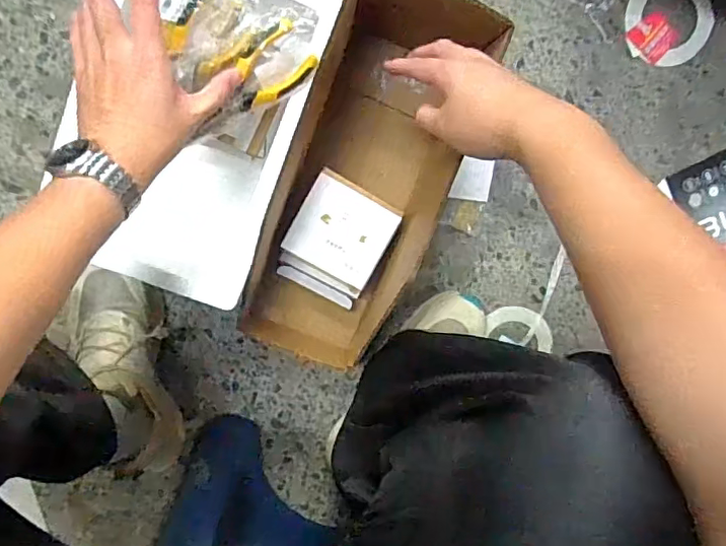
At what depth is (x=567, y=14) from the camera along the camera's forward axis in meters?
0.722

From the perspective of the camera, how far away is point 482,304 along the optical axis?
0.756 meters

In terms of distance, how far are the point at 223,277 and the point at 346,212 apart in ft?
0.504

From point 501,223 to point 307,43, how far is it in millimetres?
346

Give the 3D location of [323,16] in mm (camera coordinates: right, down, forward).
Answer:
(-38, -254, 565)

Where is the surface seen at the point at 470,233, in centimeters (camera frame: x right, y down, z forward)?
(14.5, -5.2, 75.2)

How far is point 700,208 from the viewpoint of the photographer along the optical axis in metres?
0.757

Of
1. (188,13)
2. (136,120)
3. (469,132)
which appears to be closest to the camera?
(469,132)

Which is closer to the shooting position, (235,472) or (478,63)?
(478,63)

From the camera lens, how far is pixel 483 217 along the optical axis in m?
0.751

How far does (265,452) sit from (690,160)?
704 mm

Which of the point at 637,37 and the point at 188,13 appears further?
the point at 637,37

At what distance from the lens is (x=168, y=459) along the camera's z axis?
0.754 m

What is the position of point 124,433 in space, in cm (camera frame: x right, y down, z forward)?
(-26.0, 17.5, 62.6)

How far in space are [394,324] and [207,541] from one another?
1.224ft

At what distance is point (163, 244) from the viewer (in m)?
0.635

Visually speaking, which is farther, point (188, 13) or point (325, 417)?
point (325, 417)

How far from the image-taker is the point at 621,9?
72.4 cm

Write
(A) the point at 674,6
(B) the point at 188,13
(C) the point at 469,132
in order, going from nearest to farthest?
(C) the point at 469,132 < (B) the point at 188,13 < (A) the point at 674,6

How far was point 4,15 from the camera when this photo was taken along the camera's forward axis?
27.04 inches

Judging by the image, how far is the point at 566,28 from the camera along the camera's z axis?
725 mm

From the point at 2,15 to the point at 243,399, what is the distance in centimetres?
54.9

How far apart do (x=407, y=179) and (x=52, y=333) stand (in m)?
0.476
